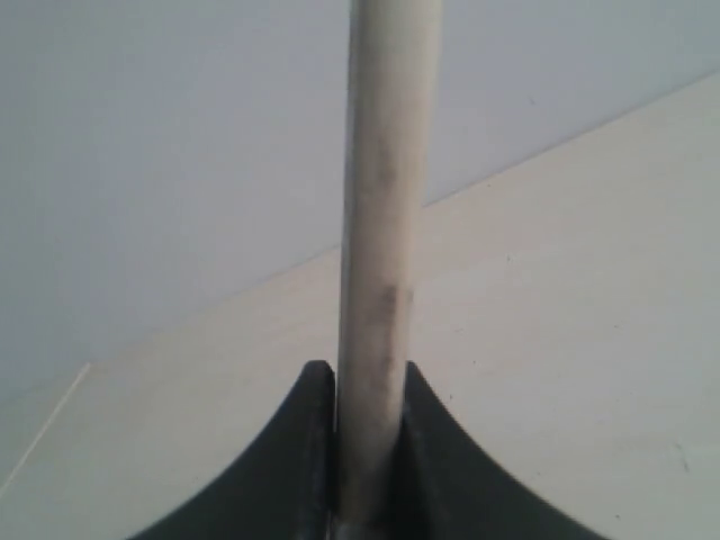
**Question:** If you measured straight from the paint brush @ (x=377, y=225) to the point at (x=536, y=250) with a ruler, what would you get? Give it in centimeters. Just the number.
**Answer:** 31.9

**Question:** Distance from camera: which is greater, the paint brush @ (x=377, y=225) or the point at (x=179, y=264)?
**Answer:** point at (x=179, y=264)

**Question:** Estimate depth: the point at (x=650, y=253). Give it in centimeters. Just the number.
**Answer:** 31.2

**Question:** Which object, the point at (x=313, y=214) or the point at (x=218, y=431), has more distance to the camera?
**Answer:** point at (x=313, y=214)

